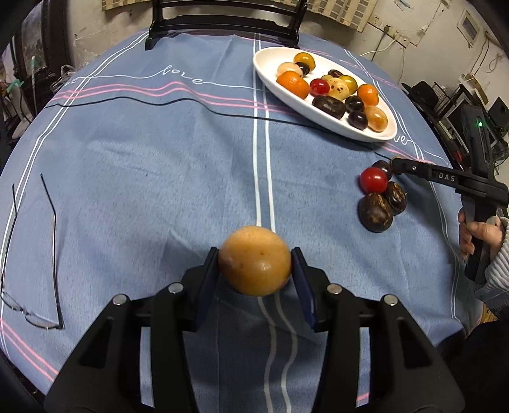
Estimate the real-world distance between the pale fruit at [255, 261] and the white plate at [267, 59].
around 31.5 centimeters

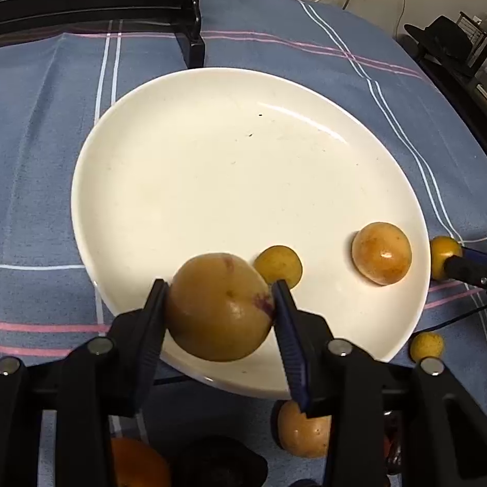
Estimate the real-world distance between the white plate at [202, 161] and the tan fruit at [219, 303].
around 14.9 centimeters

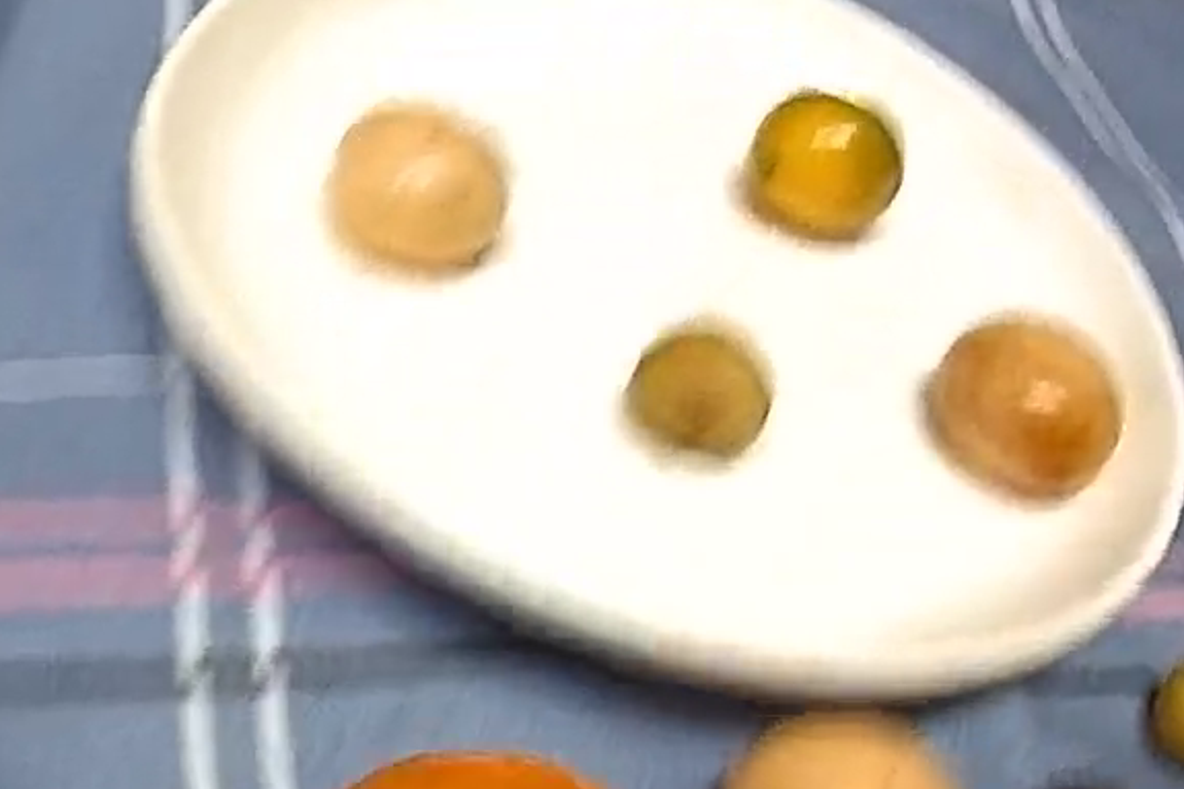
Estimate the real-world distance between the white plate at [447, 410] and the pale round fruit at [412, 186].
around 5.0 centimeters

